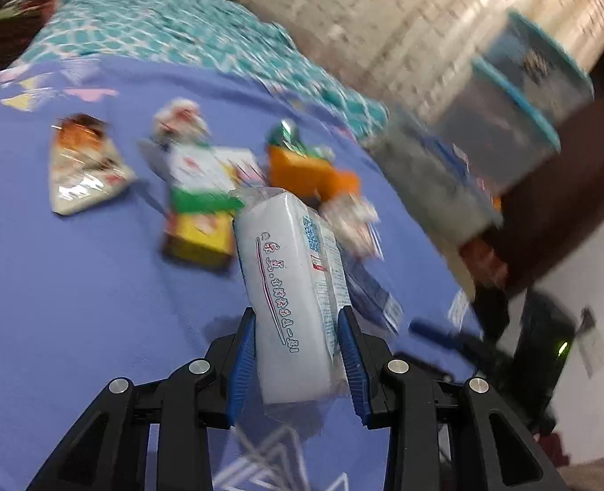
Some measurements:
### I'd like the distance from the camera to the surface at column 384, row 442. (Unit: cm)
about 19.4 cm

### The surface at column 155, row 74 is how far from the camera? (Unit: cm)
about 36.9 cm

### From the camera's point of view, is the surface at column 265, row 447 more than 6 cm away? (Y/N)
Y

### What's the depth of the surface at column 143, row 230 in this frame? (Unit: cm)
about 19.7 cm

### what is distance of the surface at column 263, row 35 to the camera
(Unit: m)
about 1.246 m

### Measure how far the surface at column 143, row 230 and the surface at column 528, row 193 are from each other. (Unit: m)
about 1.656 m

